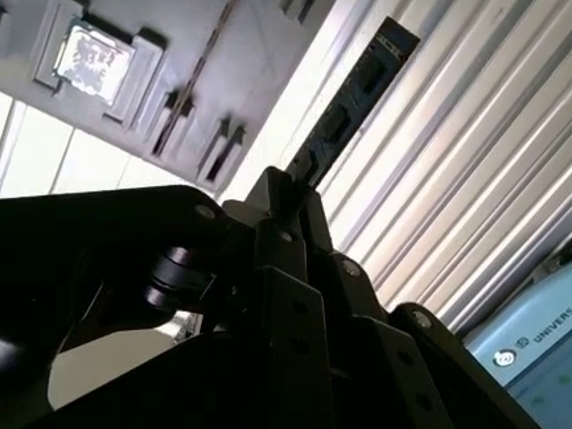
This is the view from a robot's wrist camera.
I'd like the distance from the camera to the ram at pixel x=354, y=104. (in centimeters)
Roughly 12.9 cm
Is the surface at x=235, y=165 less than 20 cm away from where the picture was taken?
Nope
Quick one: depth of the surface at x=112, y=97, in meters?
Roughly 0.303 m
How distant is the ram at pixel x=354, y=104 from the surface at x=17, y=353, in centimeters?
Roughly 9.3 cm
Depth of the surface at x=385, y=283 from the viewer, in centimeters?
Roughly 39.8 cm
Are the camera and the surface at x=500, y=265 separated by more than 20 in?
Nope
